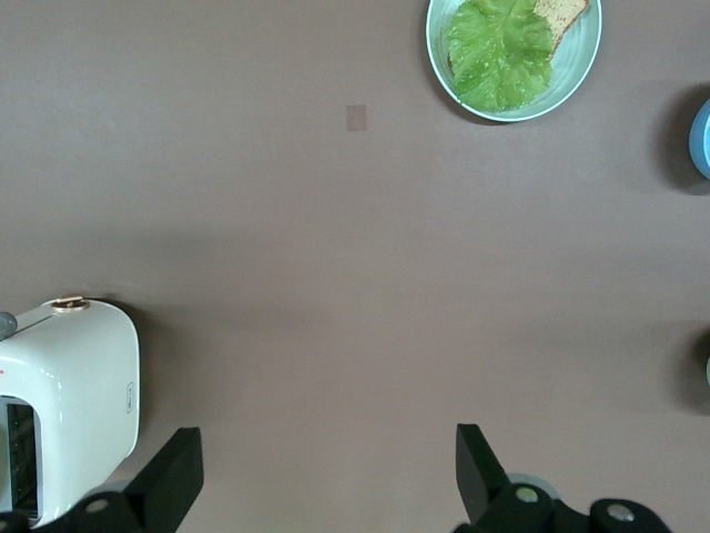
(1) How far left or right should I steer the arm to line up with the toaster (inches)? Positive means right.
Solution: -11.3
